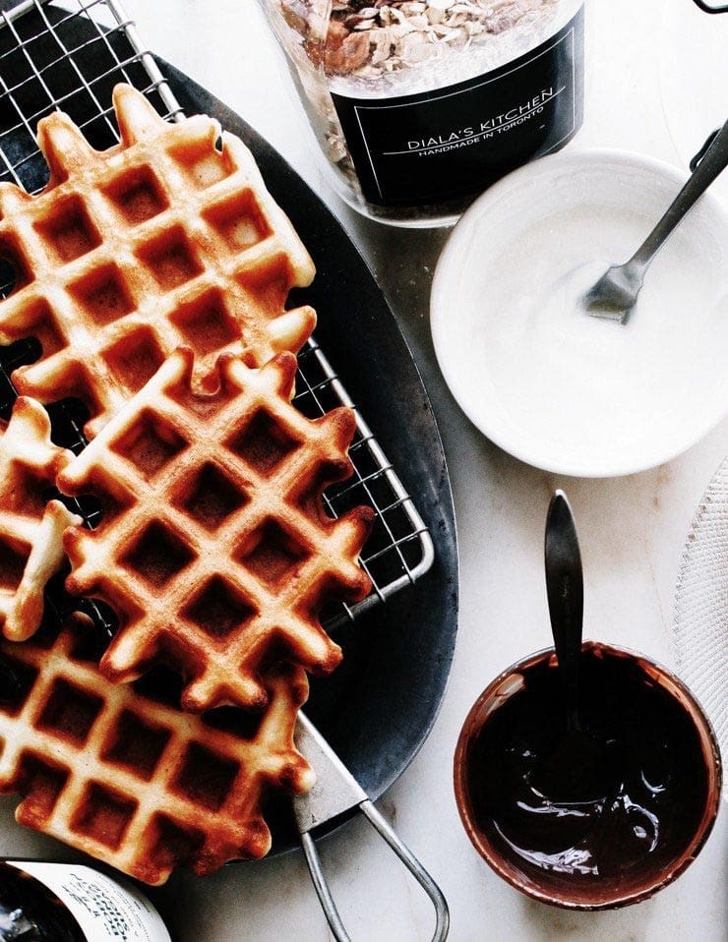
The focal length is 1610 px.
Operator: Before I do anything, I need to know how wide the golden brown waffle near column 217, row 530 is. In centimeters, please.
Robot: 10
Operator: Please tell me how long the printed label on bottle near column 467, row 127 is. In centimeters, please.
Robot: 8
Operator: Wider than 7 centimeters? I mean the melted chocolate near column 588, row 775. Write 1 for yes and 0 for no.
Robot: 1
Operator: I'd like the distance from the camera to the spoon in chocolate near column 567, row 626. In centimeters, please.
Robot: 54
